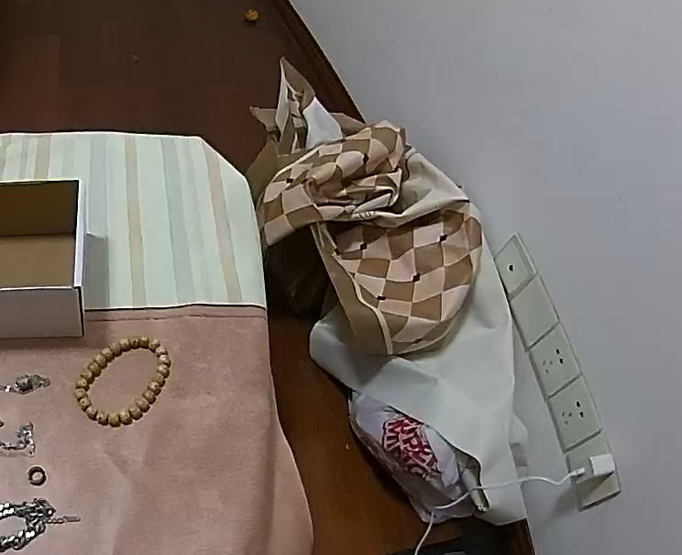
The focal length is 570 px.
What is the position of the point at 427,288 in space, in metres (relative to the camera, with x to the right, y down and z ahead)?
(0.138, 0.014, 0.897)

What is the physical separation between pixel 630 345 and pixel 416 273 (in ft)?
1.187

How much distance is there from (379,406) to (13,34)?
5.009 ft

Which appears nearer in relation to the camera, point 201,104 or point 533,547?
point 533,547

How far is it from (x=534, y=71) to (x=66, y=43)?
1.303 metres

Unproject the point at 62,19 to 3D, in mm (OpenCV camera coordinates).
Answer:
(-812, -880, 1540)

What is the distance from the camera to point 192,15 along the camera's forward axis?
1.730 metres

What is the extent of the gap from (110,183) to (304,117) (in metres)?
0.626

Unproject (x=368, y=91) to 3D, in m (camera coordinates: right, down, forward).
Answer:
(0.089, -0.476, 1.404)

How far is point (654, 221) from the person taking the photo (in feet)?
2.252

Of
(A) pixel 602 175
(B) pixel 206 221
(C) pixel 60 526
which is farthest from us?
(A) pixel 602 175

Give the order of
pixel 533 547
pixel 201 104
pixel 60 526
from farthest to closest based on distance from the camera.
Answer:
1. pixel 201 104
2. pixel 533 547
3. pixel 60 526

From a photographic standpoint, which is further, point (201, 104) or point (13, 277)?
point (201, 104)

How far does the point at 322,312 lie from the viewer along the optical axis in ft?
3.234

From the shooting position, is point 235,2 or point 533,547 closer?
point 533,547

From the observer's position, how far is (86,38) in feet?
4.907

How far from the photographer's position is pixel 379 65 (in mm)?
1338

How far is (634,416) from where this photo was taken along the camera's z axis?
0.709 meters

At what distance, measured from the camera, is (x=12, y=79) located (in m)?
1.297

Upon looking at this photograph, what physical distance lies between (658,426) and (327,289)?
58.2cm

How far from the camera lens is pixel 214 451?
0.412m

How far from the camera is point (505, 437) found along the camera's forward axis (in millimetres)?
808

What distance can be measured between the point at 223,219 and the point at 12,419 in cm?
28.0
